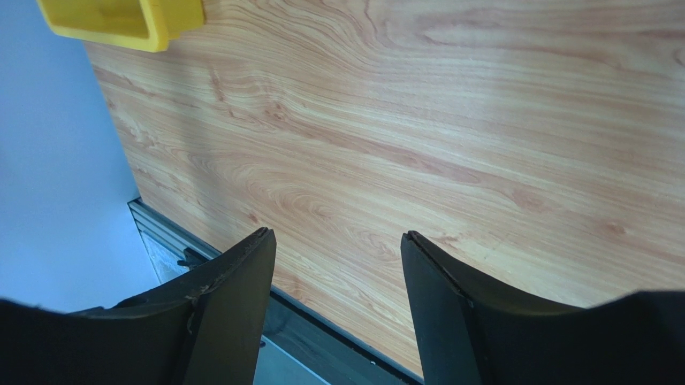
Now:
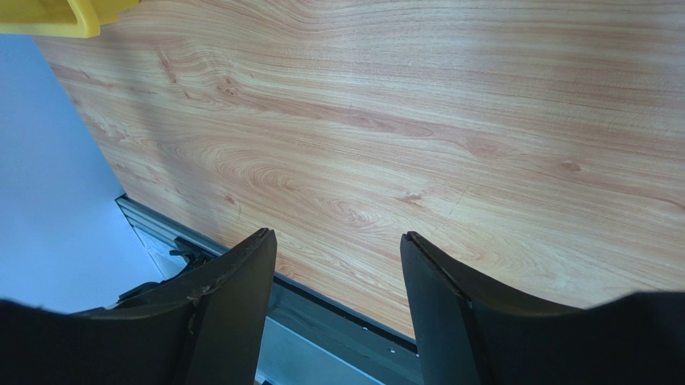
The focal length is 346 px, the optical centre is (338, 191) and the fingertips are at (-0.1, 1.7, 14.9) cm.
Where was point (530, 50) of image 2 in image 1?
[588, 118]
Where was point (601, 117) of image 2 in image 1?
[652, 187]
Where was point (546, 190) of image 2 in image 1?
[587, 248]
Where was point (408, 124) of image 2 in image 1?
[456, 169]
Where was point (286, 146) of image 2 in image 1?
[325, 174]
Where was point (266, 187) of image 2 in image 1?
[295, 211]
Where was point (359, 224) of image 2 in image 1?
[387, 258]
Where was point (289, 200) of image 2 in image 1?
[317, 226]
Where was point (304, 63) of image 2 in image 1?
[361, 100]
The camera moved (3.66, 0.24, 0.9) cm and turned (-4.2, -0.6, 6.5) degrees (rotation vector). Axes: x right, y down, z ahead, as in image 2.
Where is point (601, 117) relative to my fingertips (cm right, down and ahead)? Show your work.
Same point in image 1: (652, 187)
Lens distortion: small
With the camera's turn undone = (652, 187) rotated by (4.2, 0.6, -6.5) degrees = (657, 125)
Shift in x = 657 − 601 = 56 px
Pixels from centre = 657 − 338 = 319 px
Depth = (focal length × move right − pixels from centre × move ahead) ÷ shift = (346 × 3.66 − 319 × 0.9) ÷ 56 = (1266.36 − 287.1) ÷ 56 = 979.26 ÷ 56 = 17.5 cm
Right of the camera ≈ 13.5 cm
Down from the camera ≈ -3.8 cm
Offset = (right, down, depth) − fingertips = (13.5, -3.8, 17.5) − (-0.1, 1.7, 14.9) = (13.6, -5.5, 2.6) cm
If I closed now, would that point be between the fingertips? no
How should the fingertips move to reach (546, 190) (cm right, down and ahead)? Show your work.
Same point in image 1: (587, 248)
Lens distortion: small
With the camera's turn undone = (587, 248) rotated by (4.2, 0.6, -6.5) degrees = (594, 194)
Shift in x = 594 − 546 = 48 px
Pixels from centre = 594 − 338 = 256 px
Depth = (focal length × move right − pixels from centre × move ahead) ÷ shift = (346 × 3.66 − 256 × 0.9) ÷ 48 = (1266.36 − 230.4) ÷ 48 = 1035.96 ÷ 48 = 21.6 cm
Right of the camera ≈ 13.1 cm
Down from the camera ≈ 0.0 cm
Offset = (right, down, depth) − fingertips = (13.1, 0.0, 21.6) − (-0.1, 1.7, 14.9) = (13.2, -1.7, 6.7) cm
If I closed now, would that point be between the fingertips? no
